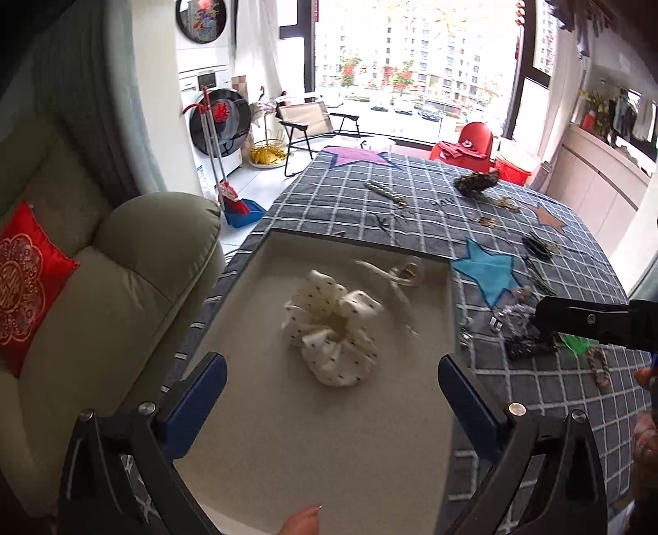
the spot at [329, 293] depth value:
8.4 in
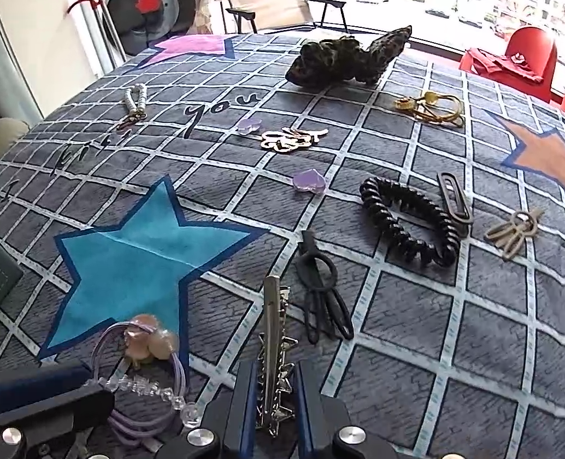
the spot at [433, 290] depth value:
5.8 in
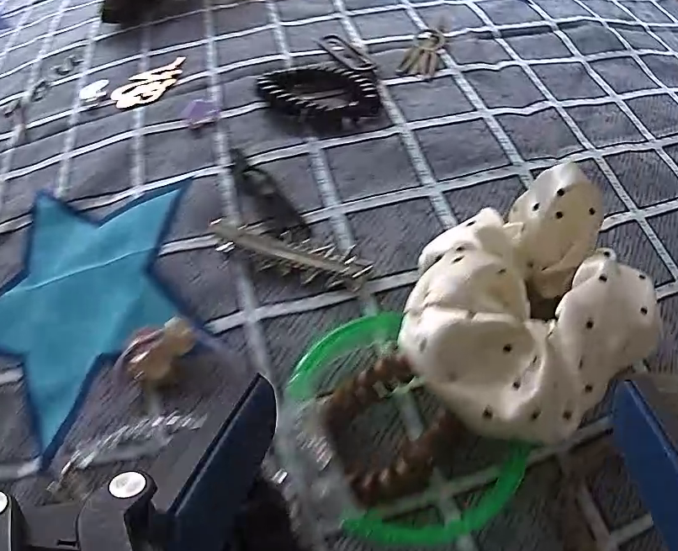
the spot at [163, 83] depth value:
10.8 in
